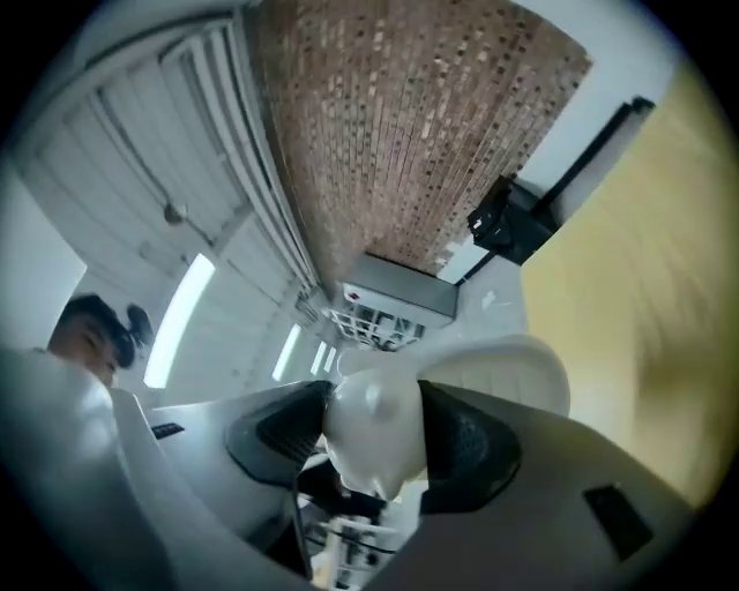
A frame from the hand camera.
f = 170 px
* **distance camera to pixel x=334, y=246:** 2.58 m
* **farther target (pixel x=447, y=336, pixel x=295, y=261):** pixel x=295, y=261
* **lens-to-pixel x=321, y=230 distance:** 2.32 m
* **range to pixel x=342, y=225:** 2.11 m
* **estimated depth of pixel x=305, y=249:** 2.87 m
* **distance pixel x=321, y=230 to pixel x=342, y=225:** 0.39 m
* **viewer distance to pixel x=269, y=305:** 3.01 m
